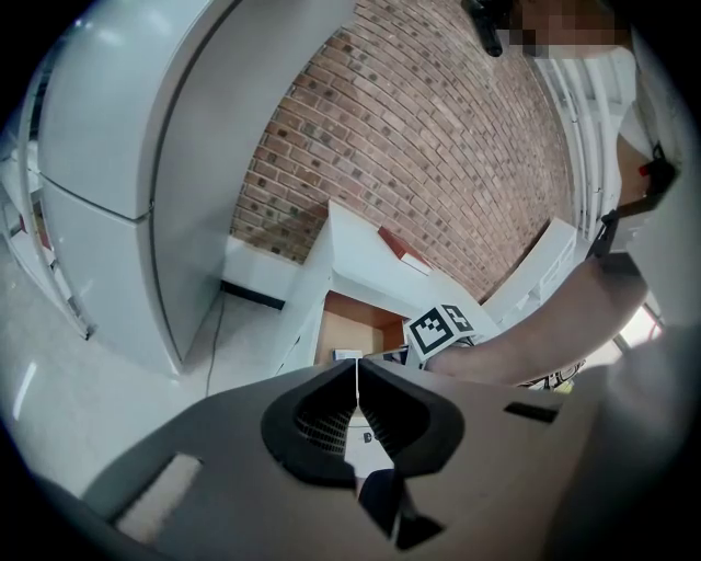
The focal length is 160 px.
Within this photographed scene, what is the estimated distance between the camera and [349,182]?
0.716m

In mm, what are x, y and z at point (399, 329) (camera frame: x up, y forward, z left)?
(-173, 527, -154)

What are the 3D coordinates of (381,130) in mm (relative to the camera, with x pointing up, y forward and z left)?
(657, 591, -128)

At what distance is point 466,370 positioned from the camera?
182 mm

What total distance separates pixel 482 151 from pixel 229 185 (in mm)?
1271

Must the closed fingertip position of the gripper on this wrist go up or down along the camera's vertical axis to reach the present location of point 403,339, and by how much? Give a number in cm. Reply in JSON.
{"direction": "down", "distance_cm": 14.1}

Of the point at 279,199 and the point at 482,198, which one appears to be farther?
the point at 482,198

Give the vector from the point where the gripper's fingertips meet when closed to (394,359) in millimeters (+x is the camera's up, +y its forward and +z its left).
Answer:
(-82, 141, -61)

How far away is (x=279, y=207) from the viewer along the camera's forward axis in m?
0.724

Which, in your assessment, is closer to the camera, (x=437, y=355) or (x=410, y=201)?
(x=437, y=355)

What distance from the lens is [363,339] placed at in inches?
20.56

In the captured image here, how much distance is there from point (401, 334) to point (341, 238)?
356 millimetres

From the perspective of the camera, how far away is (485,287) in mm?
1397

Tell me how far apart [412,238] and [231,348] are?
3.809 feet

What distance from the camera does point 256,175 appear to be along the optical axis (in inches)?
24.24

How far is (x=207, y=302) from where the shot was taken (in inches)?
26.79

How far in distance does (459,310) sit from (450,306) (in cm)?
2.2

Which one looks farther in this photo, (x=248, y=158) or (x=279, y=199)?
(x=279, y=199)

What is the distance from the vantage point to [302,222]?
793 millimetres

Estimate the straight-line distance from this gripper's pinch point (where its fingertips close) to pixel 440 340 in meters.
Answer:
0.149

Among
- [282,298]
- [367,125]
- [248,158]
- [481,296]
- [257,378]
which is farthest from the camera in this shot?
[481,296]

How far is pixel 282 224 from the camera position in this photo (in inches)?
30.41

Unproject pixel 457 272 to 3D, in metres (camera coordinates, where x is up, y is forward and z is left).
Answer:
(0.043, 1.191, -0.830)

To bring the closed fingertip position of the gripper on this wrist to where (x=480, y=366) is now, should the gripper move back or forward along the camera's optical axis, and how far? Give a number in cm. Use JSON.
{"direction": "forward", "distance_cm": 6.1}

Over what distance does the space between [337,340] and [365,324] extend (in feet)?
0.417

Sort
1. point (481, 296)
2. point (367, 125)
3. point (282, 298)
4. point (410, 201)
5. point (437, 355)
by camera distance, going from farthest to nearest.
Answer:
point (481, 296) → point (282, 298) → point (410, 201) → point (367, 125) → point (437, 355)

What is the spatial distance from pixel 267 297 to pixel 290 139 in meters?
0.851
